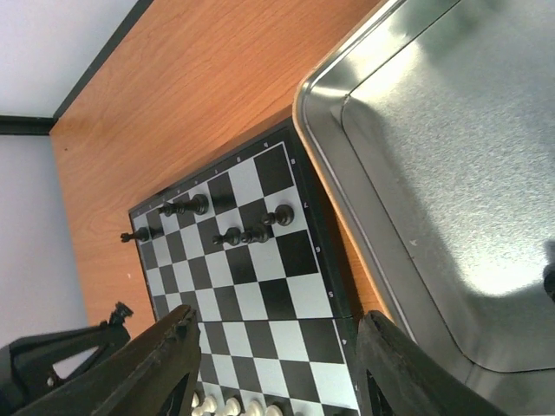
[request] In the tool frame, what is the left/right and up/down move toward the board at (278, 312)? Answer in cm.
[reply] left 0.2 cm, down 12.4 cm
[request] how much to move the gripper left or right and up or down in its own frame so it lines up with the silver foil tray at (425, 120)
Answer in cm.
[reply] right 8.0 cm, up 2.8 cm
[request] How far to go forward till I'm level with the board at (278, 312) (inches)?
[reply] 5.0 in
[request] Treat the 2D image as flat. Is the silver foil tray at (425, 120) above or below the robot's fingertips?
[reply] above
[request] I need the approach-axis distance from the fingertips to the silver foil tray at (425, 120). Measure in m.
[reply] 0.122 m
